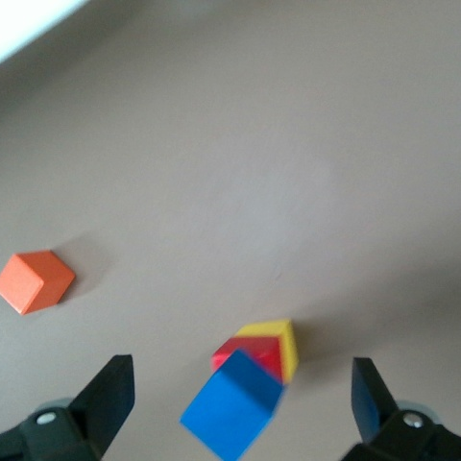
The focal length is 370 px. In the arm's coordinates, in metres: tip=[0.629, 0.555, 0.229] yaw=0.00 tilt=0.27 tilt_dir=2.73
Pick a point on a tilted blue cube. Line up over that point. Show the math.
Tilted blue cube: pixel (231, 403)
Going straight down, the gripper lands at: (312, 287)
Offset right in the image ~ -0.033 m
Offset up in the image ~ -0.051 m
Image right, in the arm's axes = (cos(yaw), sin(yaw)) = (cos(0.00), sin(0.00)) = (1.000, 0.000)
Image up, in the arm's axes = (-sin(yaw), cos(yaw)) = (0.000, 1.000)
Move = offset right * image right + offset up * image up = -0.033 * (1.000, 0.000) + (-0.051) * (0.000, 1.000) = (-0.033, -0.051) m
Goal = tip + move = (0.629, 0.555) + (-0.033, -0.051) = (0.596, 0.504) m
Length of the move = sqrt((-0.033)**2 + (-0.051)**2) = 0.061 m
Lined up to begin with (within 0.02 m)? 0.061 >= 0.02, so no
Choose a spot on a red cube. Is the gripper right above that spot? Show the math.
Red cube: pixel (249, 351)
Going straight down, the gripper lands at: (312, 287)
Offset right in the image ~ -0.040 m
Offset up in the image ~ -0.038 m
Image right, in the arm's axes = (cos(yaw), sin(yaw)) = (cos(0.00), sin(0.00)) = (1.000, 0.000)
Image up, in the arm's axes = (-sin(yaw), cos(yaw)) = (0.000, 1.000)
Move = offset right * image right + offset up * image up = -0.040 * (1.000, 0.000) + (-0.038) * (0.000, 1.000) = (-0.040, -0.038) m
Goal = tip + move = (0.629, 0.555) + (-0.040, -0.038) = (0.589, 0.517) m
Length of the move = sqrt((-0.040)**2 + (-0.038)**2) = 0.055 m
Lined up (within 0.02 m)? 0.055 >= 0.02, so no
